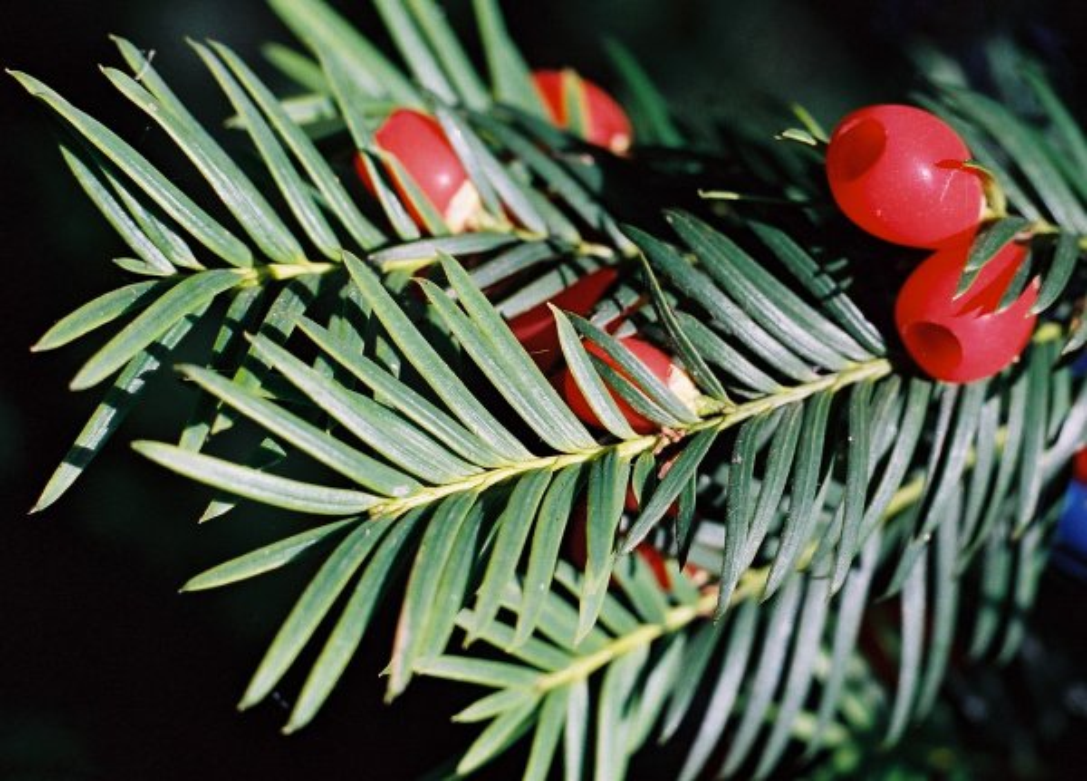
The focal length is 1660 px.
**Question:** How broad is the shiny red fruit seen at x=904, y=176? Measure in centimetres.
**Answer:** about 1.1 centimetres

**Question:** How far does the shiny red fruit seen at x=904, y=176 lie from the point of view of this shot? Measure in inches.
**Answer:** about 4.1 inches

